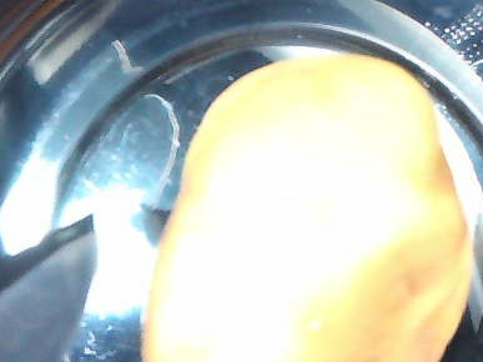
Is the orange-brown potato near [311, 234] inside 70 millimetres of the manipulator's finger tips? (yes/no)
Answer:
Yes.
